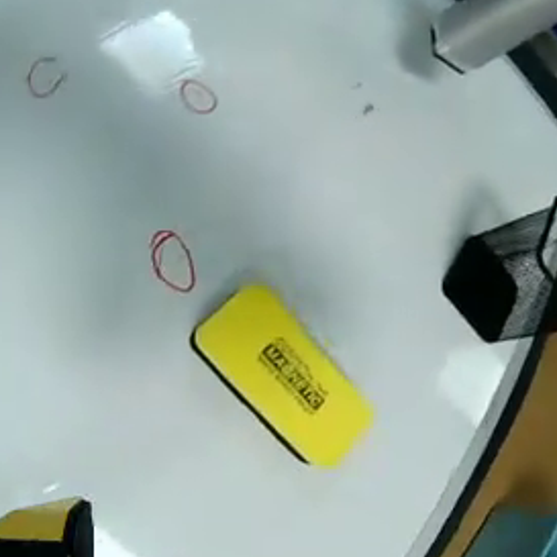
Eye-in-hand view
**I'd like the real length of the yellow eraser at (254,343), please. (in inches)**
4.3

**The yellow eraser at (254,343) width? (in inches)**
2.0

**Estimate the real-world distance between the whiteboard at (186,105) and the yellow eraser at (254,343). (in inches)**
6.8

